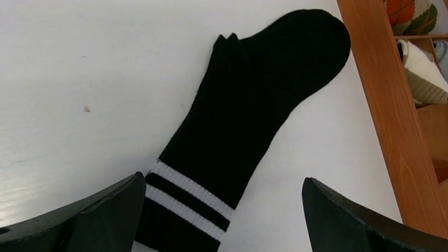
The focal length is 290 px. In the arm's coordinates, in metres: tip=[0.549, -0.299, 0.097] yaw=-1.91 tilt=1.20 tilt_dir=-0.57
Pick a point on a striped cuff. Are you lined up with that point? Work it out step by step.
Striped cuff: at (184, 224)
Going straight down, the gripper lands at: (177, 193)
Offset right in the picture ≈ 0.006 m
Offset up in the picture ≈ -0.021 m
Picture right, in the arm's axes = (cos(yaw), sin(yaw)) = (cos(-1.91), sin(-1.91)) = (-0.333, -0.943)
Picture up, in the arm's axes = (-sin(yaw), cos(yaw)) = (0.943, -0.333)
Move = offset right × picture right + offset up × picture up = 0.006 × (-0.333, -0.943) + (-0.021) × (0.943, -0.333) = (-0.022, 0.001) m
Target = tip + move = (0.549, -0.299) + (-0.022, 0.001) = (0.527, -0.298) m
Length of the move = √((-0.022)² + 0.001²) = 0.022 m
Lined up (within 0.02 m)? 0.022 ≥ 0.02, so no
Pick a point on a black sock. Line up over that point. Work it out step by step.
Black sock: at (260, 74)
Going straight down, the gripper lands at: (177, 193)
Offset right in the picture ≈ 0.070 m
Offset up in the picture ≈ 0.111 m
Picture right, in the arm's axes = (cos(yaw), sin(yaw)) = (cos(-1.91), sin(-1.91)) = (-0.333, -0.943)
Picture up, in the arm's axes = (-sin(yaw), cos(yaw)) = (0.943, -0.333)
Move = offset right × picture right + offset up × picture up = 0.070 × (-0.333, -0.943) + 0.111 × (0.943, -0.333) = (0.081, -0.103) m
Target = tip + move = (0.549, -0.299) + (0.081, -0.103) = (0.630, -0.402) m
Length of the move = √(0.081² + (-0.103)²) = 0.131 m
Lined up before the move (within 0.02 m)? 0.131 ≥ 0.02, so no
